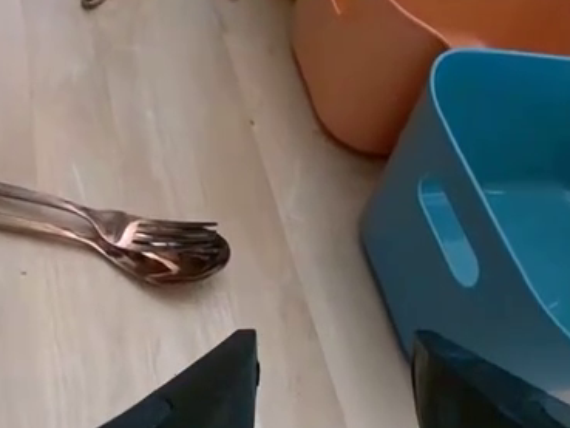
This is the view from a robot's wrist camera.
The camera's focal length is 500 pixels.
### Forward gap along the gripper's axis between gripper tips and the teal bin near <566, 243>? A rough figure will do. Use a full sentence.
Depth-wise, along the approach, the teal bin near <566, 243> lies in front of the fingers by 28 centimeters.

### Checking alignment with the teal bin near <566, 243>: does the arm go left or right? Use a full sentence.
Aligning the TCP with the teal bin near <566, 243> requires a shift to the right.

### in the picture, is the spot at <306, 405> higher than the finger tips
No.

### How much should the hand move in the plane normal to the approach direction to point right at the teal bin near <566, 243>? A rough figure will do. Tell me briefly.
Move the gripper 21 centimeters right and 7 centimeters down.

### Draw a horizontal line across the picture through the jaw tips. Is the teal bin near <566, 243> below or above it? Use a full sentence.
The teal bin near <566, 243> appears above the jaw tips in the picture.

